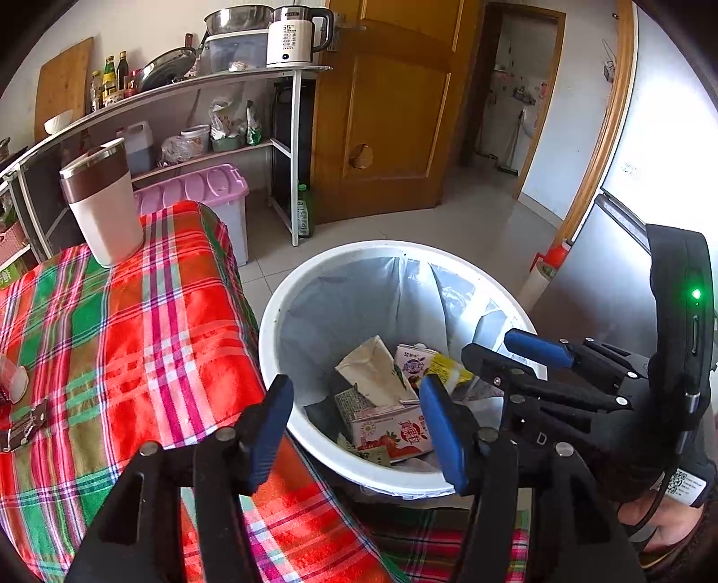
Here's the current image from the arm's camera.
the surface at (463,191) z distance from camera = 6 ft.
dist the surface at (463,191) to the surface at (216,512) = 7 ft.
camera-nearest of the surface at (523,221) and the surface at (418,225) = The surface at (418,225).
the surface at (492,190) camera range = 7 ft.
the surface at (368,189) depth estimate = 4 ft.
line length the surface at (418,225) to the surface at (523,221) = 3 ft.
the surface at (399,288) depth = 1 ft.
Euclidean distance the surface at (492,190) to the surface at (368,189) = 5 ft.
